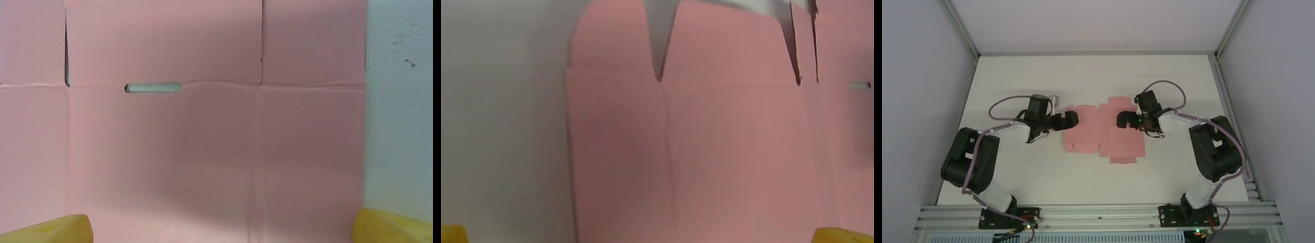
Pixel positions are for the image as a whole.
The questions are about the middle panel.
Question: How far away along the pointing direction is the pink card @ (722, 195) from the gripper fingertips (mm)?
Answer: 59

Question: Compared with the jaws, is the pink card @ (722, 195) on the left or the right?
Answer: right

